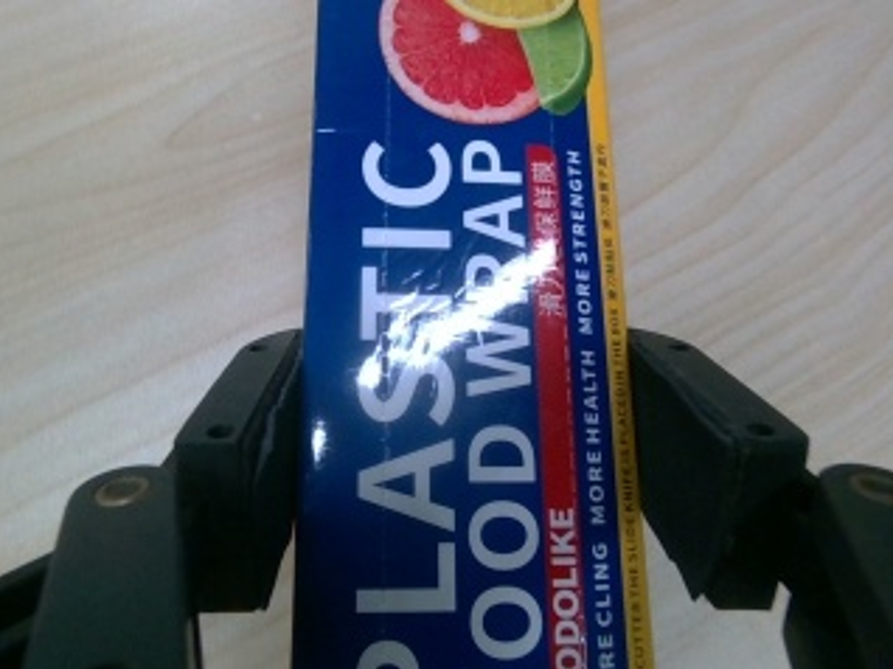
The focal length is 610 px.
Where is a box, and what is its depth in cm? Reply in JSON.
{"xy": [473, 546], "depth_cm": 7.5}
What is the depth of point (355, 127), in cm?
8.9
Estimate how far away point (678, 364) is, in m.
0.081
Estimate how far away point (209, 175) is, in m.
0.145
